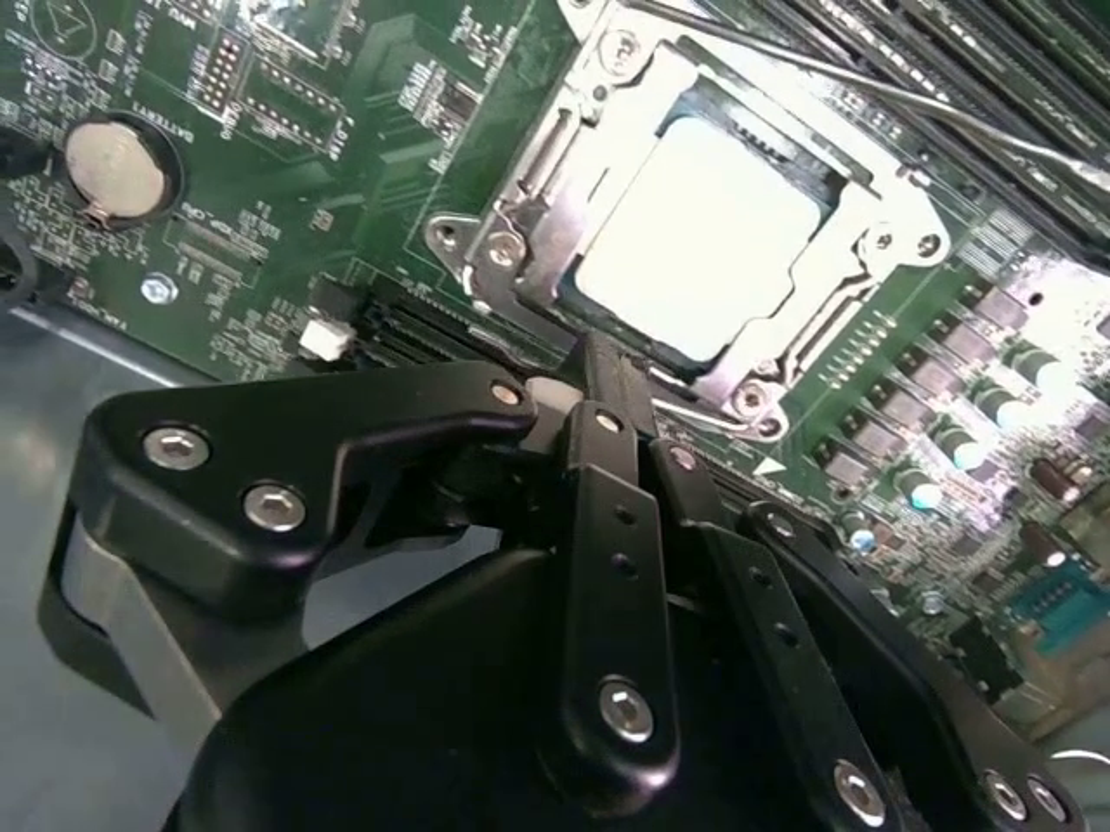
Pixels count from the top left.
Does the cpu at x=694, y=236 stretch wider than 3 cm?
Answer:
yes
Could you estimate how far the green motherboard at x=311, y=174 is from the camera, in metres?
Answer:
0.151 m
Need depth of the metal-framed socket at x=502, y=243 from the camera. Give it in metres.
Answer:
0.152 m
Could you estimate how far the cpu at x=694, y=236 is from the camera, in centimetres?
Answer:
14.9 cm
